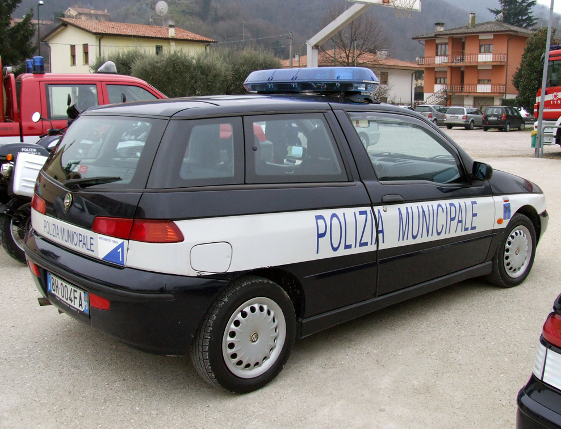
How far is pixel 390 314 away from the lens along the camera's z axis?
4306mm

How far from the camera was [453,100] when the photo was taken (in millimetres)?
61413

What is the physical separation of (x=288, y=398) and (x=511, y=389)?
1.31 meters

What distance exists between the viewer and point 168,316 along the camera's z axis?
9.11 feet

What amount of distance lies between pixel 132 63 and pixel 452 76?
4358 centimetres

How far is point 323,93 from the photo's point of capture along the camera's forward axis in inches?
161

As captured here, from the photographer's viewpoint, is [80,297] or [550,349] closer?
[550,349]

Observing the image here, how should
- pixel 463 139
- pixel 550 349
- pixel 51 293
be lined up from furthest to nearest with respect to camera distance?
pixel 463 139 → pixel 51 293 → pixel 550 349

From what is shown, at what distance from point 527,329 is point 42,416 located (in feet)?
10.8

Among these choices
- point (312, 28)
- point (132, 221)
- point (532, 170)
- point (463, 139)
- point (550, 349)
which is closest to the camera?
point (550, 349)

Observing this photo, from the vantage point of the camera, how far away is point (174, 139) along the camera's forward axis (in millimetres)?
2876

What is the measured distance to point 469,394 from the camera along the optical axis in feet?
10.2

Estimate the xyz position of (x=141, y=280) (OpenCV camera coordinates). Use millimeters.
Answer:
(-706, 334, 2754)

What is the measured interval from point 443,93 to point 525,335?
61689 millimetres

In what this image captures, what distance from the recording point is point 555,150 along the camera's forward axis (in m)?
19.5

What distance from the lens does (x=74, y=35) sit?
5159 cm

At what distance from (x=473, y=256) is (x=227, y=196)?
94.6 inches

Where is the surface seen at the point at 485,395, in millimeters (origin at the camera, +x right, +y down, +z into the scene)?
(1176, 1039, 3106)

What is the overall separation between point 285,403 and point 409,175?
1867 millimetres

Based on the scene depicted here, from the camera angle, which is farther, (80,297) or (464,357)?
(464,357)

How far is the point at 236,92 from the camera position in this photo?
30.8 meters

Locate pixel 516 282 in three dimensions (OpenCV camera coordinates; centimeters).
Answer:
(215, 62, 491)

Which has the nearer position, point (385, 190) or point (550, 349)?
point (550, 349)
